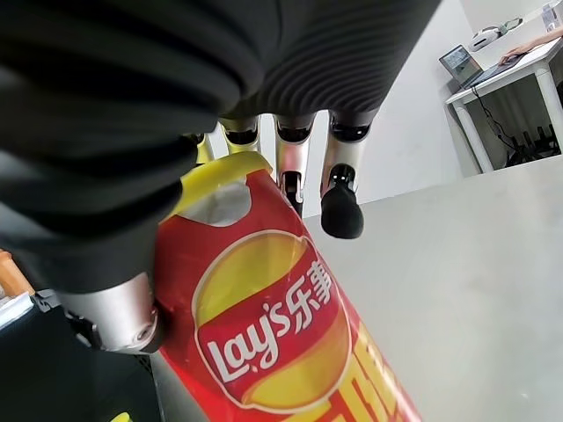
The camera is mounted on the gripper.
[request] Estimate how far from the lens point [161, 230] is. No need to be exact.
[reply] Around 0.09 m
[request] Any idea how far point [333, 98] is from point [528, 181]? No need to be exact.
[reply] Around 0.43 m
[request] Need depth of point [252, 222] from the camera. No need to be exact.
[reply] Around 0.09 m
